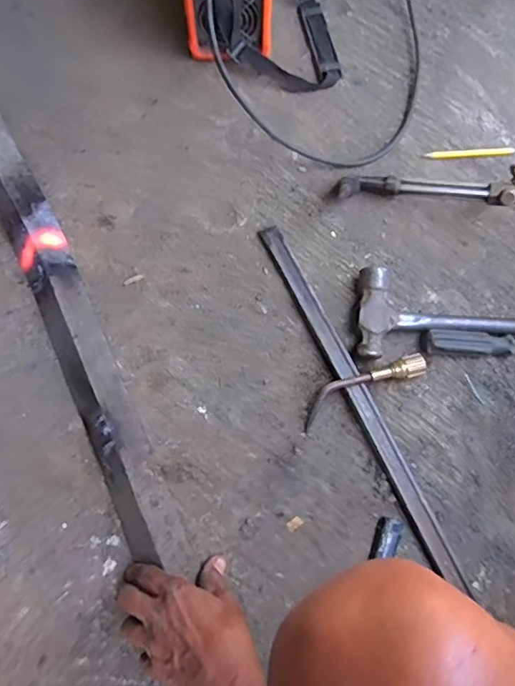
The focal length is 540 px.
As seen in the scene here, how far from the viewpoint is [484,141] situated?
71.4 centimetres

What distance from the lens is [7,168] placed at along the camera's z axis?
0.64 m

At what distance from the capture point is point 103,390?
0.59 m

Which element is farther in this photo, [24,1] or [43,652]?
[24,1]

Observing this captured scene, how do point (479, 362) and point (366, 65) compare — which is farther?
point (366, 65)

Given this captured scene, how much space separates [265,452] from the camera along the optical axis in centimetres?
60.5

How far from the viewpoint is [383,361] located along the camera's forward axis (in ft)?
2.08

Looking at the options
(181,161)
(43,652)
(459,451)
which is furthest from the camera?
(181,161)

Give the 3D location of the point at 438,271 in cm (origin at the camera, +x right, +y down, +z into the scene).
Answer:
(22.6, -9.0, 66.7)

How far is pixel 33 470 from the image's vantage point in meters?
0.60

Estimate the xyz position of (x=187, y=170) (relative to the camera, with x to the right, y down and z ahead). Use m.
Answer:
(-0.090, -0.221, 0.691)

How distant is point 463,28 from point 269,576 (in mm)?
765

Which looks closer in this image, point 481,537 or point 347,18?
point 481,537

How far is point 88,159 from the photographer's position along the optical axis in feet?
2.28

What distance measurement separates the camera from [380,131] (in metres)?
0.71

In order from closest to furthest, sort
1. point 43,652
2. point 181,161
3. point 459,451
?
point 43,652 < point 459,451 < point 181,161

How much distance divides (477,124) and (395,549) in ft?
1.81

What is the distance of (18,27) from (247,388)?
594 mm

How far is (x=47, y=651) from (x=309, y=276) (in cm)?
48.1

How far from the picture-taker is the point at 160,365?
62.4cm

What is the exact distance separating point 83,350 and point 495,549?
49.8 centimetres

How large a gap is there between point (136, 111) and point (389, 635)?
68.2cm

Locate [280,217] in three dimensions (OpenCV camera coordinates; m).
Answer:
(0.029, -0.158, 0.679)
